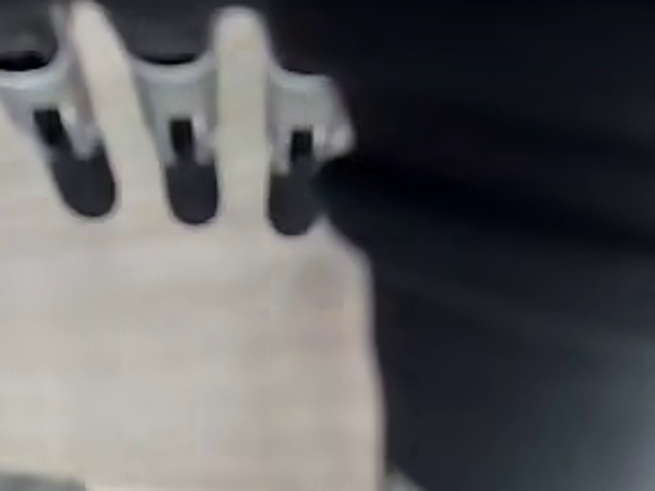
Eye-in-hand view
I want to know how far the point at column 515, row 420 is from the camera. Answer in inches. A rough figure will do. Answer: I'd estimate 2 inches.
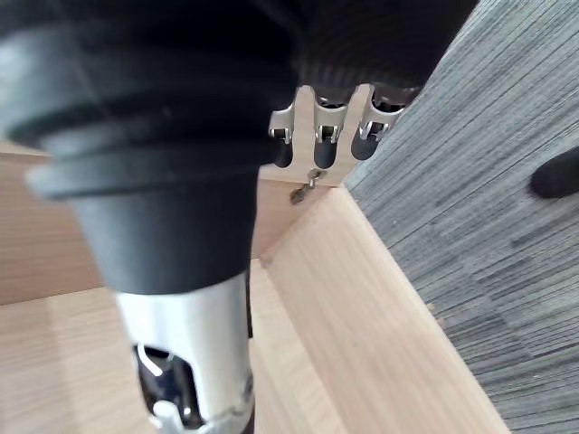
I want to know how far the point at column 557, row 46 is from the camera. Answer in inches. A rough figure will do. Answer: I'd estimate 17 inches.
